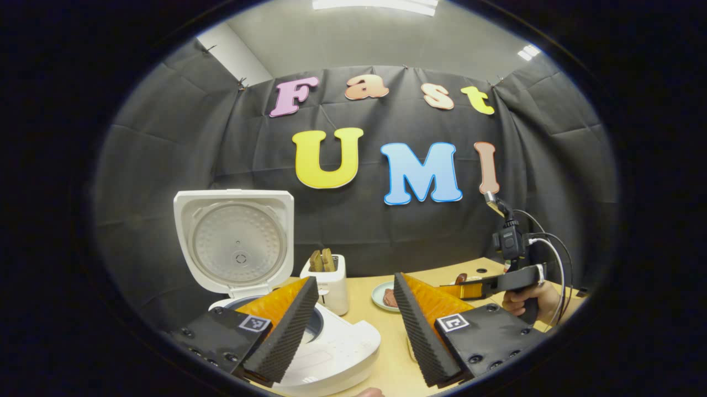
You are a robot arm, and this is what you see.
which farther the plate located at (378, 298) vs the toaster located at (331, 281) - The plate
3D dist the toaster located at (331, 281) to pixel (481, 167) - 896mm
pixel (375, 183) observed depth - 778mm
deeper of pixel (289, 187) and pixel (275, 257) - Pixel (289, 187)
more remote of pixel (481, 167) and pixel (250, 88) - Pixel (250, 88)
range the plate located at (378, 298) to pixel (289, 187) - 665mm
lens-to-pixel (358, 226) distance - 785mm
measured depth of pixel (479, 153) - 717mm
